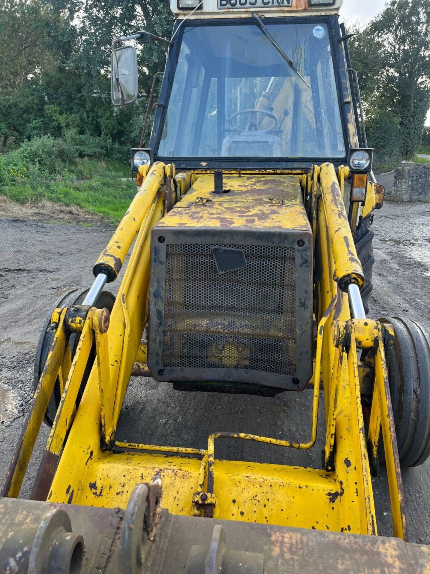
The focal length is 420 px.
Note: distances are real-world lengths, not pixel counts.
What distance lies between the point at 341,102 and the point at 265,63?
0.72 metres

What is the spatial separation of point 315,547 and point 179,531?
376mm

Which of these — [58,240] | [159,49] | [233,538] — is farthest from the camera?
[159,49]

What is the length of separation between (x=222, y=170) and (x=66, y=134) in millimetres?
14605

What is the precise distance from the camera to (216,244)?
7.59ft

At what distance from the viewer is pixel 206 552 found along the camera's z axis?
104 centimetres

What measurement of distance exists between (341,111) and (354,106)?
0.49ft

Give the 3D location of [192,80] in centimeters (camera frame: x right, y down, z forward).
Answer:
(-21, -186, 382)

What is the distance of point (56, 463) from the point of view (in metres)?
1.80

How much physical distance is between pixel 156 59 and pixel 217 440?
1402 centimetres

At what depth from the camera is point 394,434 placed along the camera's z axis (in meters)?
1.63

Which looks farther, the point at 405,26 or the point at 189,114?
the point at 405,26

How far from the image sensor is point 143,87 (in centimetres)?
1680

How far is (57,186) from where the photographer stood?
40.0ft

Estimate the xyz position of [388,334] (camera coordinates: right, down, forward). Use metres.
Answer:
(0.76, 0.21, 1.85)

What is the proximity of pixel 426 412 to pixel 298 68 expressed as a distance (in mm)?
2831

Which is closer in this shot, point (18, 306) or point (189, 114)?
point (189, 114)

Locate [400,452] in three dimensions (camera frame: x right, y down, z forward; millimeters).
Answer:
(1092, 971, 2490)

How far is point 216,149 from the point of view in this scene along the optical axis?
11.8 ft

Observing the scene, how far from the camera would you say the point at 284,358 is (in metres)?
2.39

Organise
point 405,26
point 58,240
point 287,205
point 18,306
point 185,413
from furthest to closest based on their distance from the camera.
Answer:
point 405,26, point 58,240, point 18,306, point 185,413, point 287,205

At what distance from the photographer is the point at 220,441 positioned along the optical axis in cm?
297

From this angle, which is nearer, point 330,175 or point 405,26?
point 330,175
